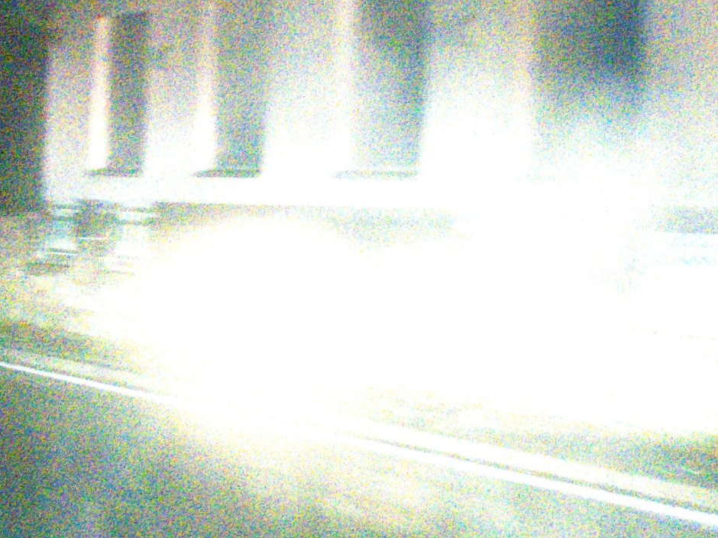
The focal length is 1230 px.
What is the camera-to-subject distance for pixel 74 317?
521 inches

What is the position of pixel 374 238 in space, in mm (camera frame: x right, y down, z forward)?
(120, -227, 9683)

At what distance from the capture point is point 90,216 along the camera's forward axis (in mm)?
12849

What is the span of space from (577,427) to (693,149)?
7.49 ft

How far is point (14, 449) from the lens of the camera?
1394cm

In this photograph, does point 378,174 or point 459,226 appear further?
point 378,174

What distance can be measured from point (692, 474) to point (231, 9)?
830cm

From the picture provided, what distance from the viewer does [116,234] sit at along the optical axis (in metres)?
12.8

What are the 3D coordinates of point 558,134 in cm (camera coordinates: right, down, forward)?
(164, -105, 1010)

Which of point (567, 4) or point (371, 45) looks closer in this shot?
point (567, 4)

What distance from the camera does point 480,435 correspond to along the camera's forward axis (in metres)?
7.81

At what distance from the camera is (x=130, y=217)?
14.6 meters

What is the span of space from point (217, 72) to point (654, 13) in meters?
5.82

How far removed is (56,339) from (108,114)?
361 cm

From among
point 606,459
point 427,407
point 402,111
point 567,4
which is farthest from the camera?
point 402,111

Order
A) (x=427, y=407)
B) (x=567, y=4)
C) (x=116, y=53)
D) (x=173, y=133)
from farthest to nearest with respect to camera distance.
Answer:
(x=116, y=53)
(x=173, y=133)
(x=567, y=4)
(x=427, y=407)

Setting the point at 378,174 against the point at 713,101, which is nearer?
the point at 713,101

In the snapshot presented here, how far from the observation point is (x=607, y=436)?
25.1ft

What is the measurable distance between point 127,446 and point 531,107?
6848 mm

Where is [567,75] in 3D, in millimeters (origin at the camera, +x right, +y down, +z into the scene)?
(1710, -1509, 10052)

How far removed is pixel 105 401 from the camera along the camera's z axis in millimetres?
12704

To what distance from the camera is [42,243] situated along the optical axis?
547 inches

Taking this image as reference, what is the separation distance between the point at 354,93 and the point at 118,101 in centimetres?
456
